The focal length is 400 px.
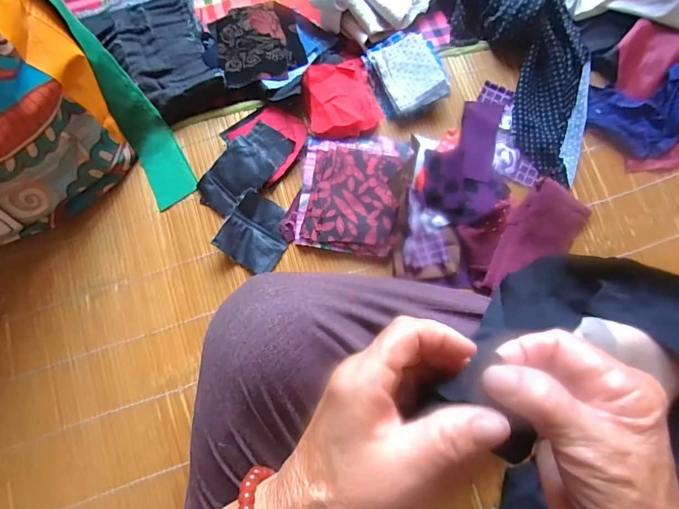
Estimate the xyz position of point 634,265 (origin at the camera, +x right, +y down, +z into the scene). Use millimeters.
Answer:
(302, 11, 405)

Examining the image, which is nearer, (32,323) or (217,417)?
(217,417)

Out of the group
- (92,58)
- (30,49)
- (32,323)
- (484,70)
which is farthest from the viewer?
(484,70)

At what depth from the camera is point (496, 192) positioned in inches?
17.15

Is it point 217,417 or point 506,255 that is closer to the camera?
point 217,417

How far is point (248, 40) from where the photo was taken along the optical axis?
46.9cm

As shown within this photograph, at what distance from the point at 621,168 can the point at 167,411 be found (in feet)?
1.861

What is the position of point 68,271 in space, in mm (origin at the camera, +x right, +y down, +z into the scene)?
(-296, 18, 433)

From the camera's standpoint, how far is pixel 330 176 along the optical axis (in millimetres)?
427

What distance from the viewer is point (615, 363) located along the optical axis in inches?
7.34

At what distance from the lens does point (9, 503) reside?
379 mm

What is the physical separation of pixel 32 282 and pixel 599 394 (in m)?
0.509

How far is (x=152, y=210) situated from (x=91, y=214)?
70mm

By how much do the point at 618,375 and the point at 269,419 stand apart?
198 millimetres

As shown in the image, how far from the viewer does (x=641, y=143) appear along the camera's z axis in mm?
454

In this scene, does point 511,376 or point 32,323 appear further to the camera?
point 32,323

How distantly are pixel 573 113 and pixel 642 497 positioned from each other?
424 mm

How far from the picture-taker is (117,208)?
0.449m

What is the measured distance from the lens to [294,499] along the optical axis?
178 millimetres

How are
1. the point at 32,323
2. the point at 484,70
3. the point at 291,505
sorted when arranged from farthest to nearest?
the point at 484,70 → the point at 32,323 → the point at 291,505

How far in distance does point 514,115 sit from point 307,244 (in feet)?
0.922

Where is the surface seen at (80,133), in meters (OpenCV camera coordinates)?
(-0.254, -0.118, 0.389)

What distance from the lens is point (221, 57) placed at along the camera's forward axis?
1.557 ft
